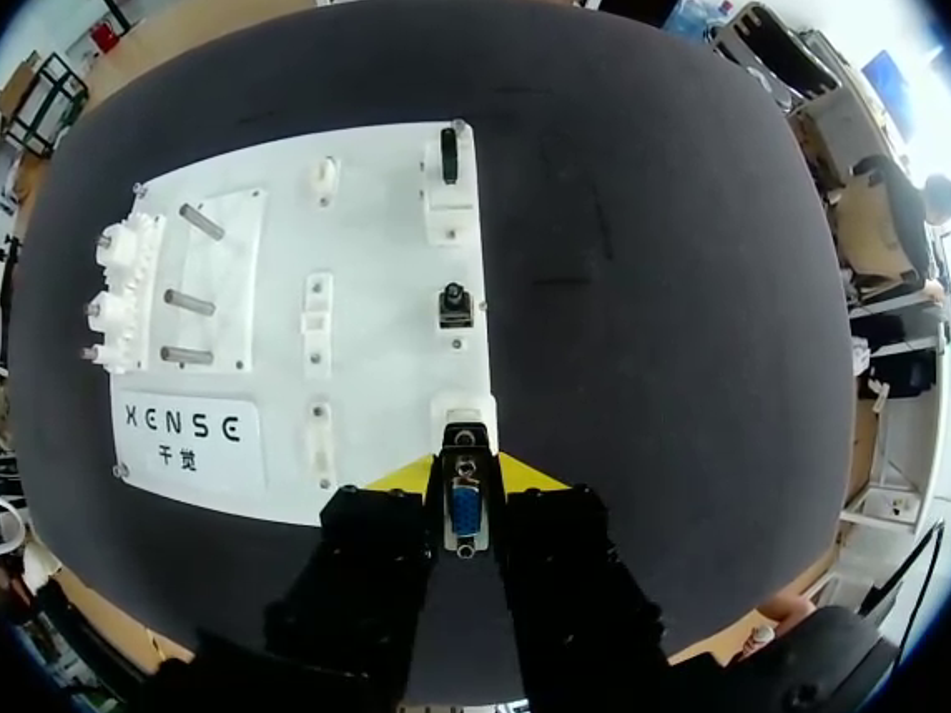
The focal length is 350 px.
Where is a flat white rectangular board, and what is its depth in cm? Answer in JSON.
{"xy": [384, 226], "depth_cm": 19.3}
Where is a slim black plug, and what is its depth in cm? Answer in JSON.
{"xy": [448, 153], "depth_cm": 15.7}
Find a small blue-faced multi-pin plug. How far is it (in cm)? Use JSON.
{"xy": [464, 507], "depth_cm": 9.7}
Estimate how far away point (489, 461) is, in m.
0.104
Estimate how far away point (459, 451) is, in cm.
10.5
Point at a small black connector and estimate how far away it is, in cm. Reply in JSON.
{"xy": [454, 304], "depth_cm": 16.8}
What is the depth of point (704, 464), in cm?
20.6
